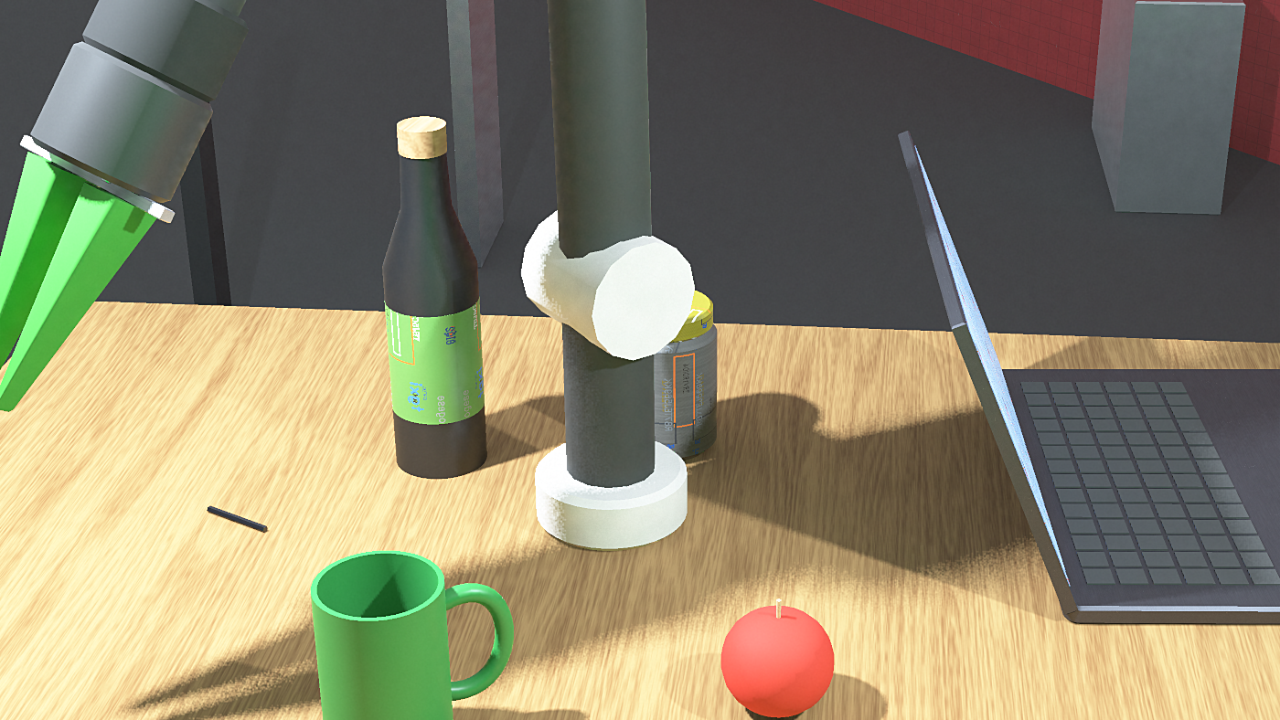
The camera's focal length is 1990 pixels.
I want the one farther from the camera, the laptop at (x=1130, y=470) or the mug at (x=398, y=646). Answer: the laptop
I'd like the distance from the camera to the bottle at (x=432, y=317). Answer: ~1.24 m
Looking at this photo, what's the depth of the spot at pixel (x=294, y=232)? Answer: ~3.99 m
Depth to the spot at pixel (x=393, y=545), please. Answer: ~1.22 m
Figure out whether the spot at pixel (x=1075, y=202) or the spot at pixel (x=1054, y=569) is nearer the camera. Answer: the spot at pixel (x=1054, y=569)
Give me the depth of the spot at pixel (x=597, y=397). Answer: ~1.18 m
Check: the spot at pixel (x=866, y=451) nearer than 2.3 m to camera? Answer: yes
